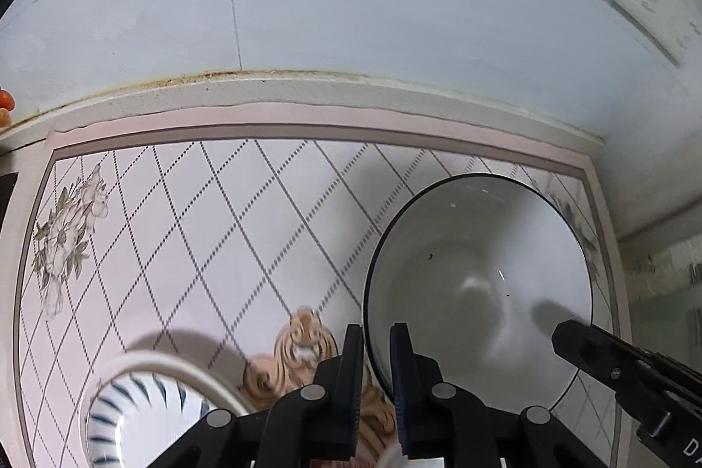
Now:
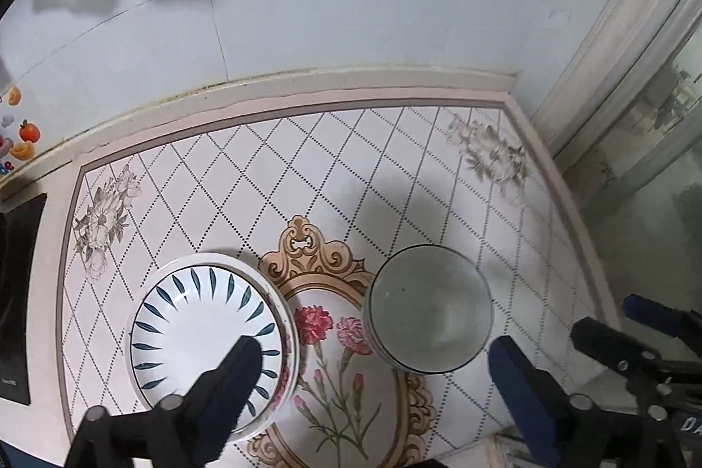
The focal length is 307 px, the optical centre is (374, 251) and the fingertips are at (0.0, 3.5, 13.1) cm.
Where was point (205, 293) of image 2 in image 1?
[173, 402]
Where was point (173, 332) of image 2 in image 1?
[136, 433]
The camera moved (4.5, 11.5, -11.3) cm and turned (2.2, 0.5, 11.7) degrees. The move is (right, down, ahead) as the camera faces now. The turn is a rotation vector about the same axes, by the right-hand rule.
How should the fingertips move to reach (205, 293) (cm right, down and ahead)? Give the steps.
Same point in image 1: (173, 402)
Lens distortion: too large to triangulate
Estimated depth: about 29.5 cm
Right of the camera: about -18.3 cm
Down from the camera: about 4.6 cm
Offset = (right, down, depth) - fingertips = (-18.3, 4.6, 29.5) - (0.0, 3.5, 13.1) = (-18.3, 1.1, 16.4) cm
Would the fingertips close on that exact spot? no
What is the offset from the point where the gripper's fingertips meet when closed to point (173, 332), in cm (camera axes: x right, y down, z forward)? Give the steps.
Same point in image 1: (136, 433)
Lens distortion: too large to triangulate
Estimated depth: about 27.6 cm
Right of the camera: about -22.1 cm
Down from the camera: about 8.9 cm
Offset = (right, down, depth) - fingertips = (-22.1, 8.9, 27.6) - (0.0, 3.5, 13.1) = (-22.1, 5.4, 14.5) cm
Would the fingertips close on that exact spot? no
